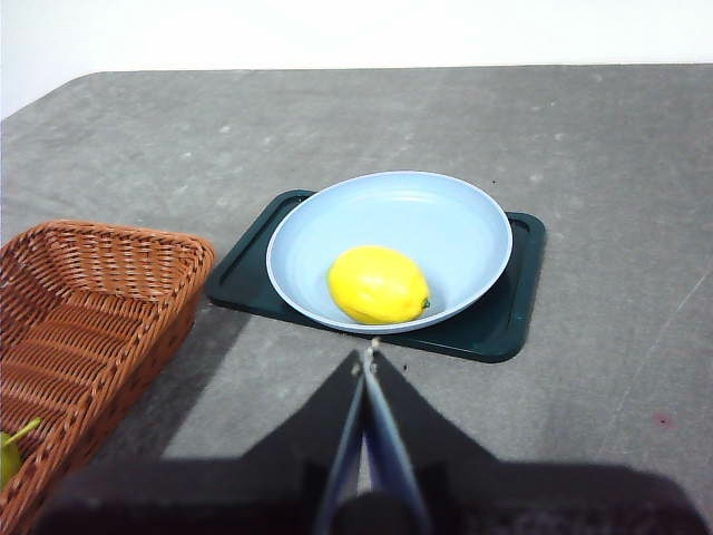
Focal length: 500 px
the yellow lemon at pixel (379, 284) width across (centimeters): 7
Euclidean the flat black tray at pixel (507, 307)–the light-blue plate at pixel (435, 217) (centimeters): 11
depth of the light-blue plate at pixel (435, 217) (centimeters): 45
